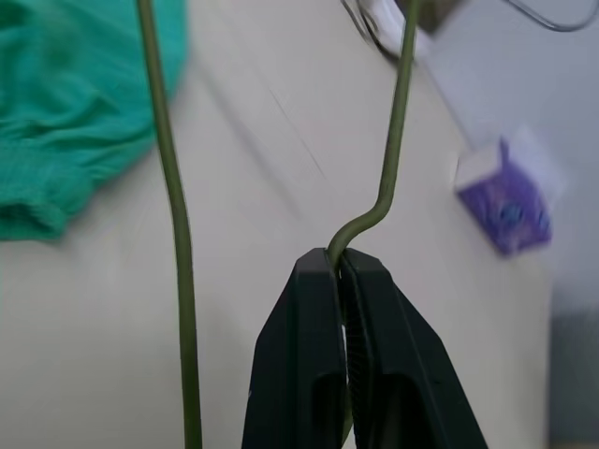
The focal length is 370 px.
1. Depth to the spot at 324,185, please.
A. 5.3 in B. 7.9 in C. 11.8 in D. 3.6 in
C. 11.8 in
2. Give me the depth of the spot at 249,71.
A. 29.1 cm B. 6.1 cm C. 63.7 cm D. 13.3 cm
A. 29.1 cm
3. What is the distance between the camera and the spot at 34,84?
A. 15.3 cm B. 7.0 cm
A. 15.3 cm
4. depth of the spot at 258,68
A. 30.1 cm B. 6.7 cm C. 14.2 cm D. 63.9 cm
A. 30.1 cm
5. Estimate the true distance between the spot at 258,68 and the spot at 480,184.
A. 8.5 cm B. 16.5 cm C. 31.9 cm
C. 31.9 cm
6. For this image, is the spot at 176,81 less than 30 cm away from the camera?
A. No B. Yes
B. Yes
